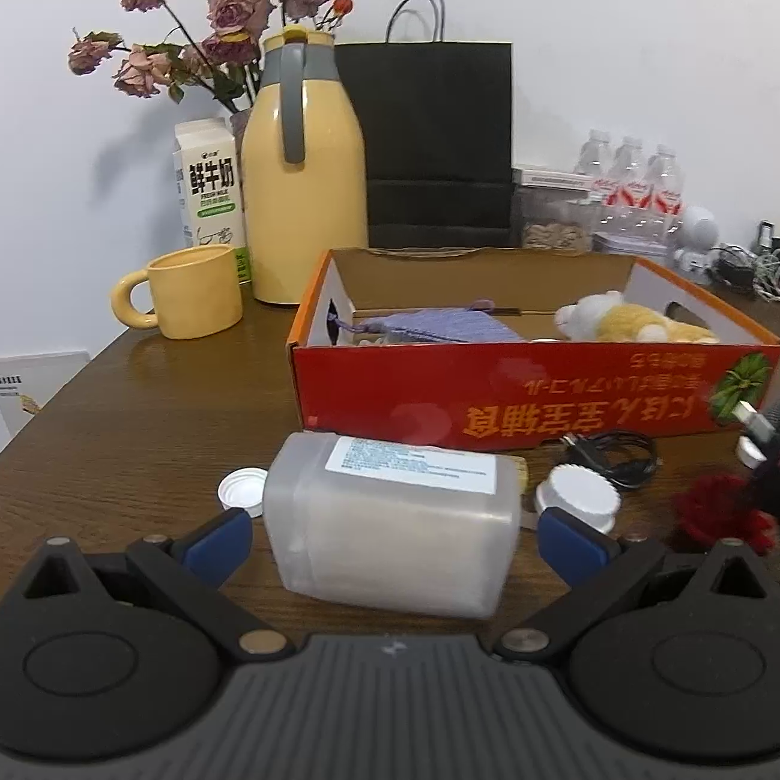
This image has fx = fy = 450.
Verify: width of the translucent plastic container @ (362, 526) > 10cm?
no
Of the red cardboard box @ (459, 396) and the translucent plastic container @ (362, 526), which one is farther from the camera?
red cardboard box
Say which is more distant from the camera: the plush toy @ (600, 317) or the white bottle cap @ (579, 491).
plush toy
